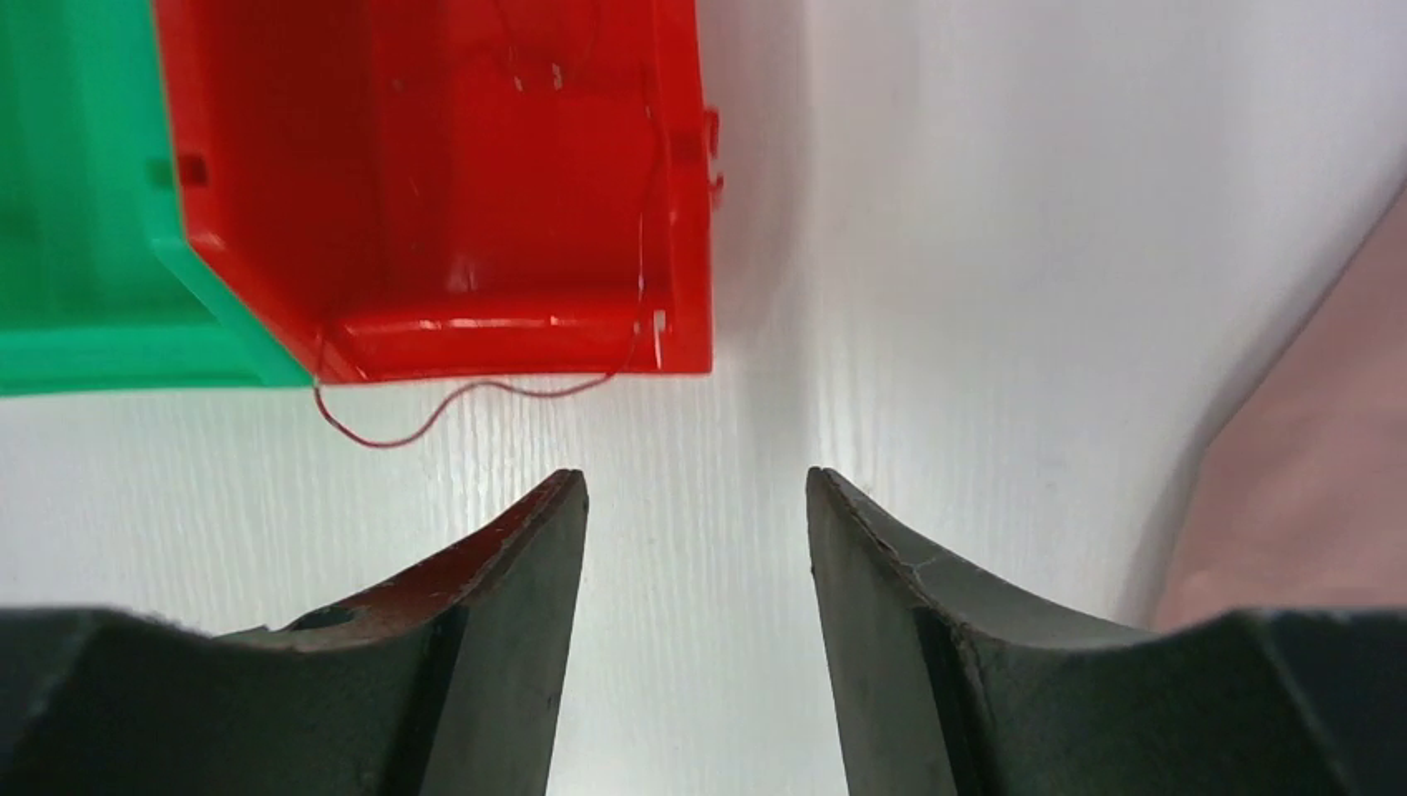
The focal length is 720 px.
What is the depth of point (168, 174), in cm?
16.5
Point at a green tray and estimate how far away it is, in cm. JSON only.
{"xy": [143, 282], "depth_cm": 24.7}
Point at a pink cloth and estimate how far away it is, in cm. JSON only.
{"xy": [1291, 539], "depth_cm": 21.8}
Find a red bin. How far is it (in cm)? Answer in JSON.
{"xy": [447, 153], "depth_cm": 23.6}
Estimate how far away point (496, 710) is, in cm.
8.4
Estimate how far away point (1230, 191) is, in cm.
22.7
